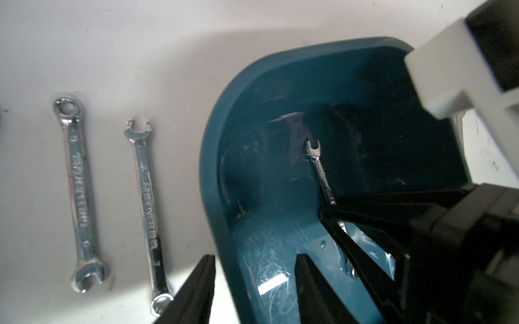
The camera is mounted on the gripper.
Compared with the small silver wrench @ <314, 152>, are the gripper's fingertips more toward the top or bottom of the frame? The gripper's fingertips are closer to the bottom edge than the small silver wrench @ <314, 152>.
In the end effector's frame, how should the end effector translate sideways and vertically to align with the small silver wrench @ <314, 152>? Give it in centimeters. Move 4.6 cm to the right and 2.7 cm up.
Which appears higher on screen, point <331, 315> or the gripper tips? In the picture, the gripper tips appear higher than point <331, 315>.
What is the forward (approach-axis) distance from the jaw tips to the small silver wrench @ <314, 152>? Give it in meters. 0.070 m forward.
